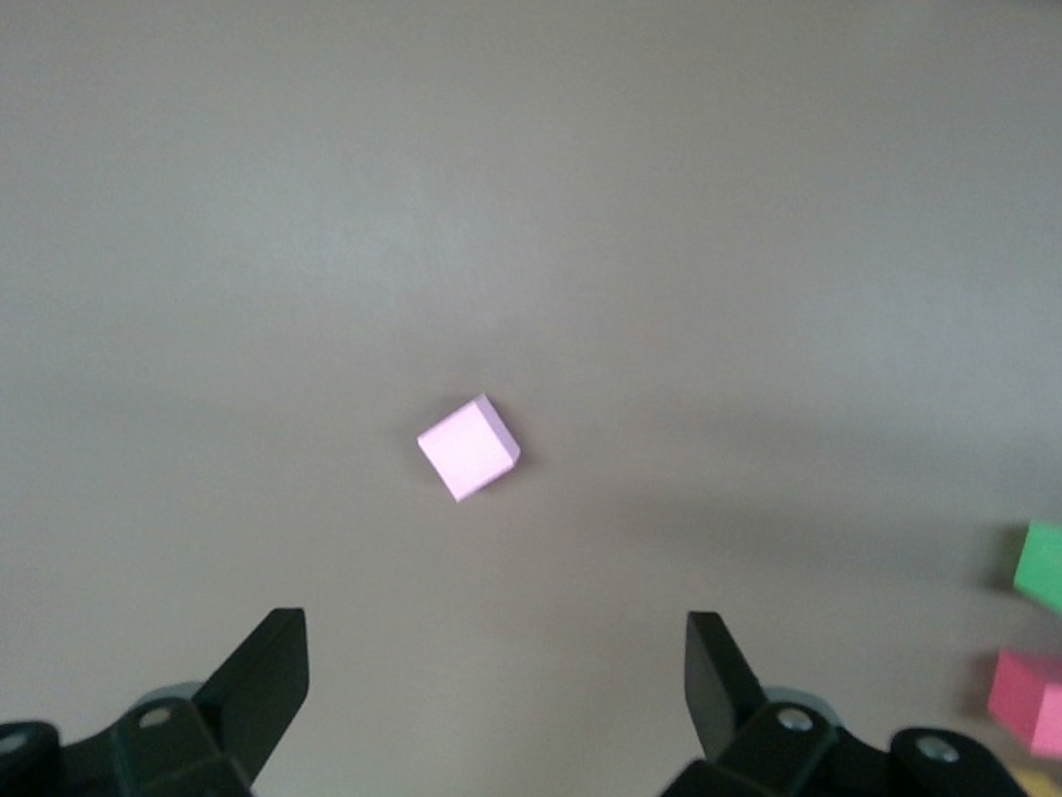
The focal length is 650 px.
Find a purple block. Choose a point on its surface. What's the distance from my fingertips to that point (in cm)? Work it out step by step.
Where the fingertips would meet: pixel (495, 649), depth ~ 16.4 cm
Purple block: pixel (470, 447), depth ~ 54.1 cm
Forward = object depth - fingertip depth = 54.1 - 16.4 = 37.7 cm
Right of the fingertips ~ -4.5 cm
Down from the fingertips ~ -2.7 cm
Straight-line distance = sqrt(forward**2 + right**2 + down**2) = sqrt(37.7**2 + (-4.5)**2 + (-2.7)**2) = 38.1 cm
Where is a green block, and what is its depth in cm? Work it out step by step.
Location: (1037, 576)
Edges: (1037, 522), (1037, 600)
Size in the image = 600 - 522 = 78 px
True size ~ 6.7 cm
Depth = focal length * true size / size in the image = 650 * 6.7 / 78 = 55.8 cm
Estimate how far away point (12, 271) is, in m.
0.607
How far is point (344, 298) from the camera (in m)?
0.591
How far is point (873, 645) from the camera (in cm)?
59.9
